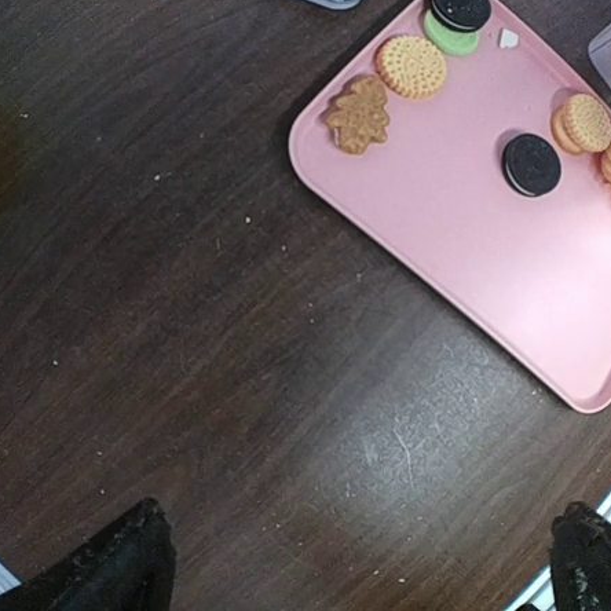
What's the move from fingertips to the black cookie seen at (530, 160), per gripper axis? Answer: Right 11.9 cm; up 4.9 cm; forward 25.4 cm
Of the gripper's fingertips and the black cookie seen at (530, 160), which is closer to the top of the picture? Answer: The black cookie seen at (530, 160)
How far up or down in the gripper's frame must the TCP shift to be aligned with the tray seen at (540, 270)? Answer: Down 2.7 cm
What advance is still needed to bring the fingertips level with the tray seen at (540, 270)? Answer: Roughly 23.2 cm
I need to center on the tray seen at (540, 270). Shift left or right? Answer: Right
